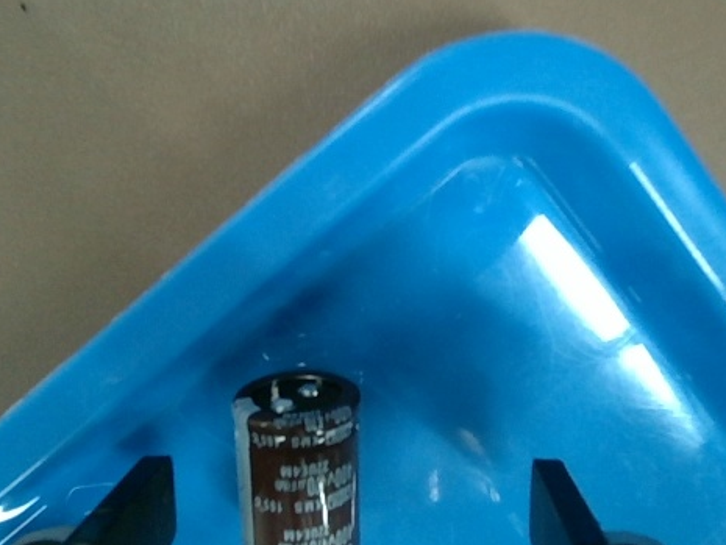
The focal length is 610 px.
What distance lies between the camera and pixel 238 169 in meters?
0.150

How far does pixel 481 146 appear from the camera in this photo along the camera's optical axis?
0.137 meters

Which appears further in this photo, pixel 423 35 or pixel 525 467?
pixel 525 467

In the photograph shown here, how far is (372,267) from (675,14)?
0.306ft

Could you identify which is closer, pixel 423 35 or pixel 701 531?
pixel 423 35

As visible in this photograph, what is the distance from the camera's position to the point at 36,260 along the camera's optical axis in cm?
15.7

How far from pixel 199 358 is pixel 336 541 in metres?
0.054

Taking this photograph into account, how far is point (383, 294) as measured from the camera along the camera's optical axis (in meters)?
0.153

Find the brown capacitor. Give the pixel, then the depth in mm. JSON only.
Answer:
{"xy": [297, 484], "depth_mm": 136}

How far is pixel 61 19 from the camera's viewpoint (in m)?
0.143

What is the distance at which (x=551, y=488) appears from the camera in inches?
5.22

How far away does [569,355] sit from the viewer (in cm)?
15.5

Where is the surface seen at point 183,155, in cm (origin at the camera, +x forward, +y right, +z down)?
(15.0, -4.4, -2.9)

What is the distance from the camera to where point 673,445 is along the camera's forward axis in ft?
0.523

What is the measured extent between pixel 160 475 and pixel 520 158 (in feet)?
0.372

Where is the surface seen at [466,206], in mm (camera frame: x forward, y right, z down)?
(147, 25, -16)

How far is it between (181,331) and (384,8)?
0.282ft
